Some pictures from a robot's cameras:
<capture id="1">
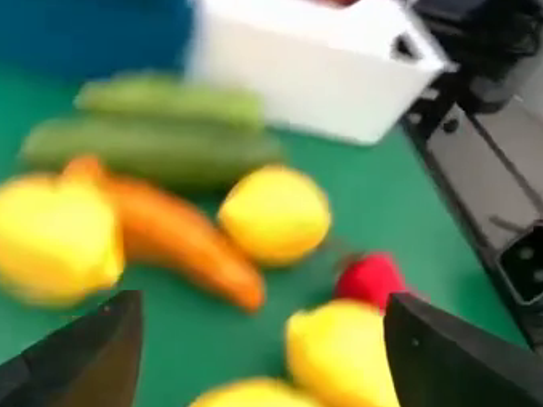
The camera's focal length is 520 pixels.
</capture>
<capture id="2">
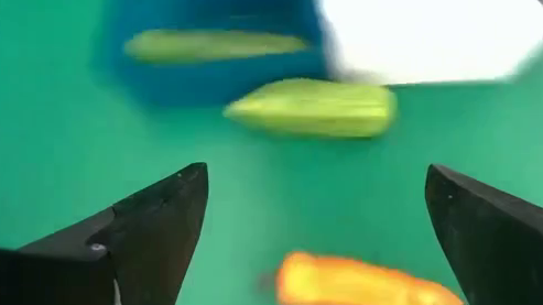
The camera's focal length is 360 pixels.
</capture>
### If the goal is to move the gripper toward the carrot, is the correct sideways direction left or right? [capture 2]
right

